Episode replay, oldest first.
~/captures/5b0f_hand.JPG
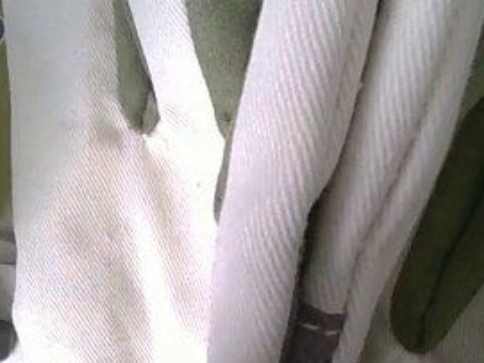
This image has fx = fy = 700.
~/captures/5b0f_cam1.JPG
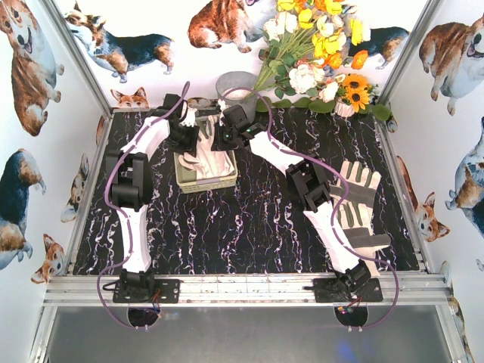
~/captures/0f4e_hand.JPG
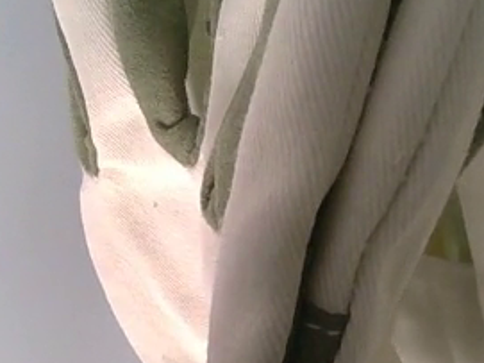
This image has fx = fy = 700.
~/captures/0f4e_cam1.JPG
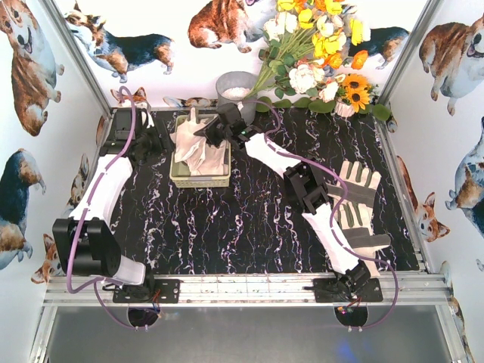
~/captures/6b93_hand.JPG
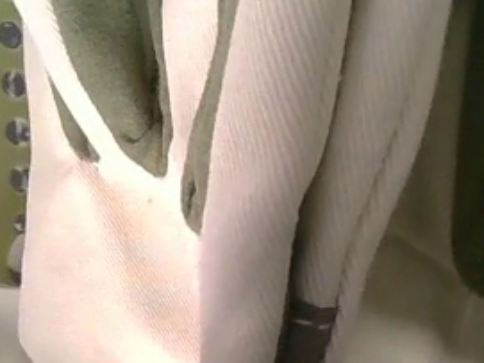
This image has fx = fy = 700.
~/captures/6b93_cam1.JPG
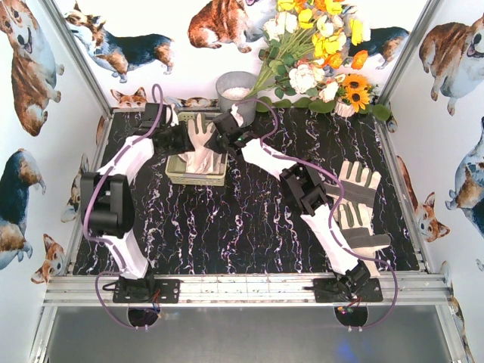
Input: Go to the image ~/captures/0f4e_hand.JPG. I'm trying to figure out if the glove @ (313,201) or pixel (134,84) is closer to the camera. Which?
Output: glove @ (313,201)
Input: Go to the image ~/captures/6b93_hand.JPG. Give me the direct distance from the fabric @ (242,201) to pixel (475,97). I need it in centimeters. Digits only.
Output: 7.6
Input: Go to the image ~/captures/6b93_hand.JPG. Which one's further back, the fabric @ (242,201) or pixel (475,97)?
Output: pixel (475,97)
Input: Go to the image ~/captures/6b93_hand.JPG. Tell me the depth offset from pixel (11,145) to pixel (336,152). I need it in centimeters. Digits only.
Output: -14.5
